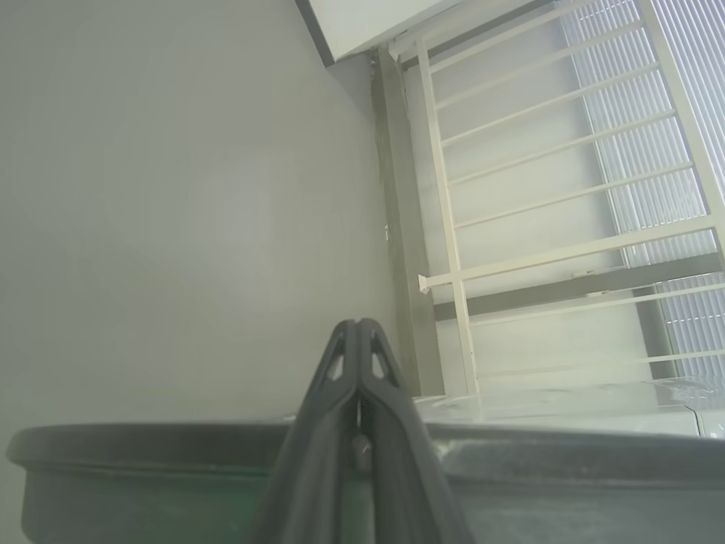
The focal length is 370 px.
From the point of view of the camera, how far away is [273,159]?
2.864 ft

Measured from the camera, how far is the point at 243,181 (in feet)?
2.560

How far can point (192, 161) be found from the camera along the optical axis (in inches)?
26.98

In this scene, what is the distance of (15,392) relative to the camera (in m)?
0.394

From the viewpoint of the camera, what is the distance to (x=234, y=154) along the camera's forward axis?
775mm

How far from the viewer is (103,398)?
0.468m
